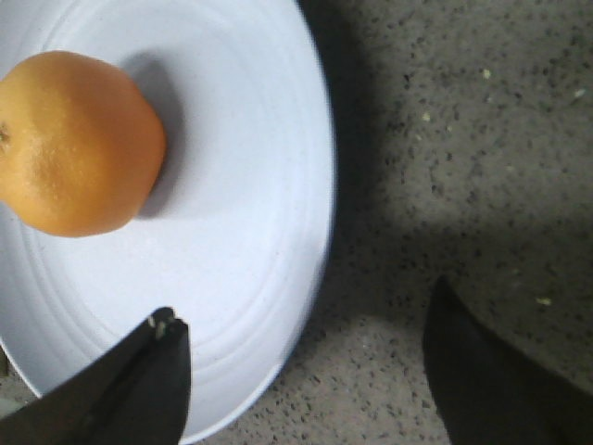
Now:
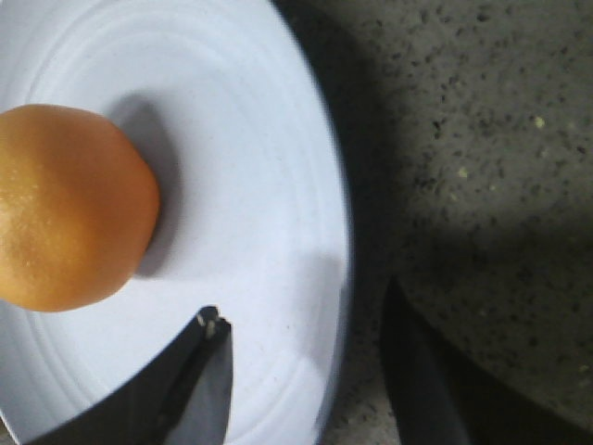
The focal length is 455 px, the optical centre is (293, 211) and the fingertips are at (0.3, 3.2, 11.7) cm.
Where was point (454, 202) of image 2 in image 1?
[419, 141]
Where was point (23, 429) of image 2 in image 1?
[26, 363]
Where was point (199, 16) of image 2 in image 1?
out of view
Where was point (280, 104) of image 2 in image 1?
[277, 58]
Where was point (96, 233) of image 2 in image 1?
[113, 164]
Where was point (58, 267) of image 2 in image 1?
[79, 190]
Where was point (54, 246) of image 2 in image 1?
[77, 171]
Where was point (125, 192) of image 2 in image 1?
[139, 131]
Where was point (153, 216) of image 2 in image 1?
[161, 156]
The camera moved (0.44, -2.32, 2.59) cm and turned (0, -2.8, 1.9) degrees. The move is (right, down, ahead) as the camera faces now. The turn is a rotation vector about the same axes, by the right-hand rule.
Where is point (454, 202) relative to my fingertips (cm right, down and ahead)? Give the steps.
Same point in image 1: (419, 141)
Lens distortion: small
With the camera's turn undone = (419, 141) rotated by (0, 2.8, -1.9) degrees = (441, 135)
Shift in y = 135 - 202 = -67 px
Pixels from centre = 135 - 211 = -76 px
Depth = (focal length * move down - pixels from centre * move ahead) / shift = (455 * (-2.32) - (-76) * 2.59) / (-67) = (-1055.6 - (-196.84)) / (-67) = -858.76 / (-67) = 12.8 cm
Right of the camera = (x - centre x) * depth / focal length = (454 - 293) * 12.8 / 455 = 4.5 cm
Down from the camera = (y - centre y) * depth / focal length = (202 - 211) * 12.8 / 455 = -0.3 cm
From the fingertips = (right, down, depth) - fingertips = (4.5, -0.3, 12.8) - (0.3, 3.2, 11.7) = (4.2, -3.5, 1.1) cm
Is that point where the fingertips would close? no
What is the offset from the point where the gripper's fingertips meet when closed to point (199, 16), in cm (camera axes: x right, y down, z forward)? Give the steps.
Same point in image 1: out of view, so can't triangulate
Estimated depth ≈ 16.0 cm
Right of the camera = (x - centre x) * depth / focal length = (199 - 293) * 16.0 / 455 = -3.3 cm
Down from the camera = (y - centre y) * depth / focal length = (16 - 211) * 16.0 / 455 = -6.9 cm
From the fingertips = (right, down, depth) - fingertips = (-3.3, -6.9, 16.0) - (0.3, 3.2, 11.7) = (-3.6, -10.1, 4.3) cm
Is that point where the fingertips would close? no
